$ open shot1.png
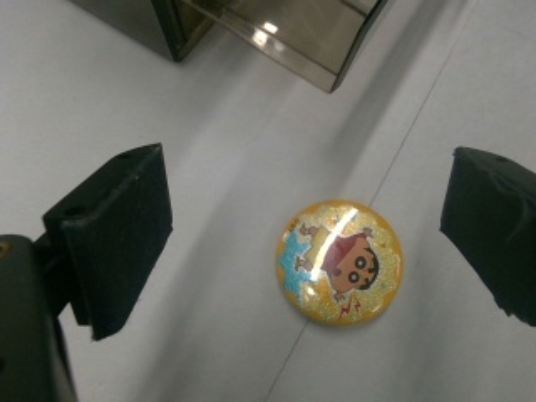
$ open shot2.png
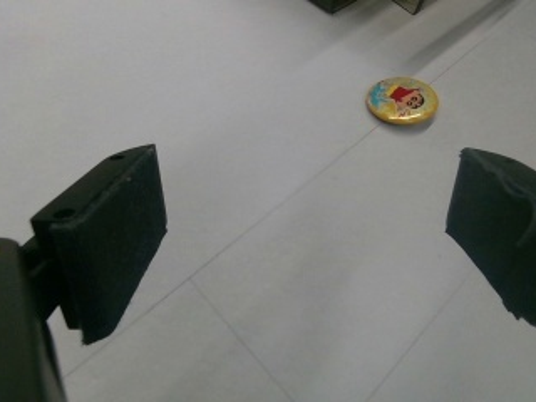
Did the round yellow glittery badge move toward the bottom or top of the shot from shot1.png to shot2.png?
Top.
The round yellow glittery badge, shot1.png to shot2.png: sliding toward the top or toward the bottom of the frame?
Toward the top.
